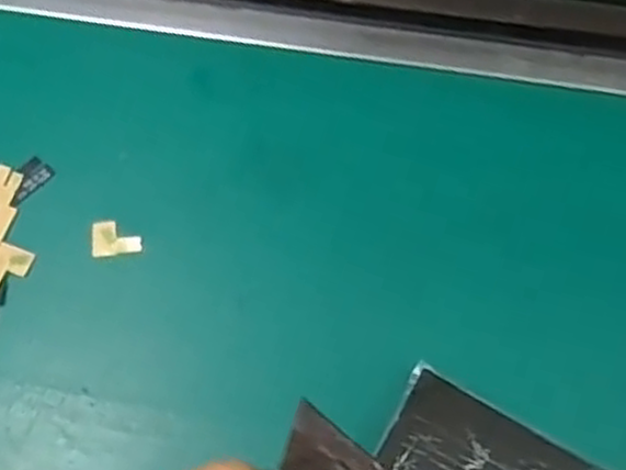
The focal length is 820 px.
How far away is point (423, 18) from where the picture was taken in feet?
1.085

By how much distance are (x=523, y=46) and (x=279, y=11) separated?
0.321 feet

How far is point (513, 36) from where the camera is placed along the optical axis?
1.073 feet

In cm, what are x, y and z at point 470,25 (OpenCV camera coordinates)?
(6.3, -8.4, 33.0)

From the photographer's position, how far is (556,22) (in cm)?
33.1

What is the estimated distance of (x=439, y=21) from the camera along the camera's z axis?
330 mm

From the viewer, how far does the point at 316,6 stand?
1.085 feet

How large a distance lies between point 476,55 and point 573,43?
40 mm

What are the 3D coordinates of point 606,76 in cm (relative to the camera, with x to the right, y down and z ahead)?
(11.1, -6.0, 31.1)

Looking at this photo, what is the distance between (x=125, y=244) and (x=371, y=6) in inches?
5.40

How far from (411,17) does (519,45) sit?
0.044 m

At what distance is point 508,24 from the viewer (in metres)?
0.330

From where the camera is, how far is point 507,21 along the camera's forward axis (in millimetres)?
331

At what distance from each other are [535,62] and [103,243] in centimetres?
17.9

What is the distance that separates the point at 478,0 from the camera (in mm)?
338

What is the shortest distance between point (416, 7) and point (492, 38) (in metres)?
0.034

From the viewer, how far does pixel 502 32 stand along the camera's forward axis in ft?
1.078

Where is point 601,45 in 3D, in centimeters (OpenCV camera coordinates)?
(11.4, -7.5, 32.7)
